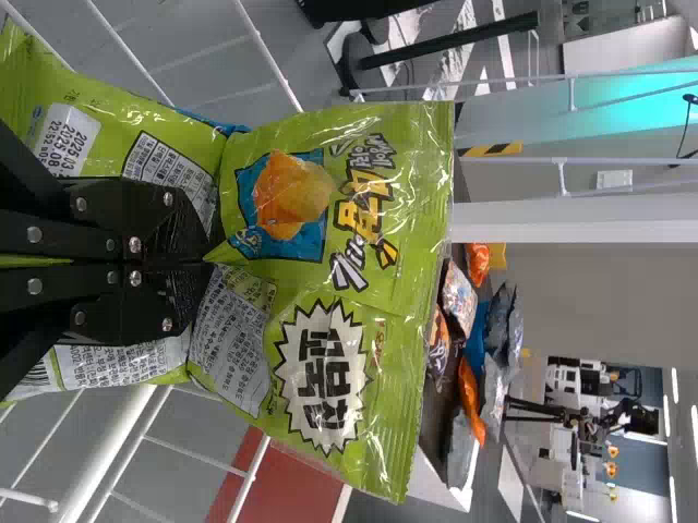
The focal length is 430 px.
Straight-line distance, the spot at pixel (506,223) to the spot at pixel (604,175)? Use metres. Reply in plain English.
Answer:
The spot at pixel (604,175) lies at a distance from the spot at pixel (506,223) of about 1.64m.
How far does the camera sit from the spot at pixel (506,223)? Use metres. Reply in plain English.
Answer:
From the viewpoint of this photo, the spot at pixel (506,223) is 0.20m away.
Between the spot at pixel (668,254) and the spot at pixel (632,316), what's the distance? Use metres. Reply in plain English.
Answer:
Between the spot at pixel (668,254) and the spot at pixel (632,316), the distance is 0.38m.
Depth check: which is nearer the camera, the spot at pixel (440,399) or the spot at pixel (604,175)? Reply in plain English.
Answer:
Comparing the spot at pixel (440,399) with the spot at pixel (604,175), the nearer to the camera is the spot at pixel (440,399).
